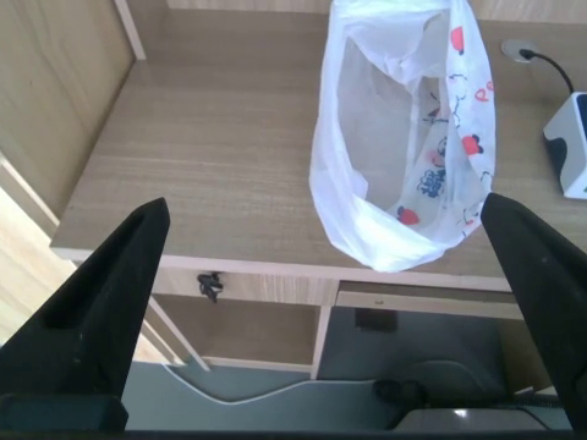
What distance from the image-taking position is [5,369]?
0.230 feet

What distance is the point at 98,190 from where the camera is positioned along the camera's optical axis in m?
0.47

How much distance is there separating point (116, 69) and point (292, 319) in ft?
2.26

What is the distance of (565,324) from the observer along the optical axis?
91mm

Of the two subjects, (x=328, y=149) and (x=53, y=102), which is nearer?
(x=328, y=149)

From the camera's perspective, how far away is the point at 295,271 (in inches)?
16.98

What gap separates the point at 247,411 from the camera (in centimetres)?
100.3

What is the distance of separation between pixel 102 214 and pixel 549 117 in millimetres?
591

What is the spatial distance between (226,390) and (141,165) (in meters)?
0.74

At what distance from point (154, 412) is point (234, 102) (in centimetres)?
83.0

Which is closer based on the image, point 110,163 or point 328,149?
point 328,149

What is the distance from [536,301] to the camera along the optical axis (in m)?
0.10

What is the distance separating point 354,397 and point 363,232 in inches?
31.65

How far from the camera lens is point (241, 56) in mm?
623

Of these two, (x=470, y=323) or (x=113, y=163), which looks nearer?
(x=113, y=163)

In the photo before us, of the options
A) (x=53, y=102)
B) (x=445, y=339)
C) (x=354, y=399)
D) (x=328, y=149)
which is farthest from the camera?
(x=445, y=339)

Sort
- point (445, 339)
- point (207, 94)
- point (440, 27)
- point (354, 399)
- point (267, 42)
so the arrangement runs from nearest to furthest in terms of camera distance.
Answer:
point (440, 27)
point (207, 94)
point (267, 42)
point (354, 399)
point (445, 339)

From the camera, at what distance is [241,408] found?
1.01m

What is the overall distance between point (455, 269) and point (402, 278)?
55 millimetres

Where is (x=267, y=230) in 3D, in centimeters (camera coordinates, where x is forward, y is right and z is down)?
(44.6, -3.0, 1.2)

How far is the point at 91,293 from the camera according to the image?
90 millimetres

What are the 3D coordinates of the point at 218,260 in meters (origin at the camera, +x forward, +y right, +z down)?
(0.426, -0.080, 0.044)

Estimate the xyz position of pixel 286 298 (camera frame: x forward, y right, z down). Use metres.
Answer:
(0.550, -0.010, 0.109)
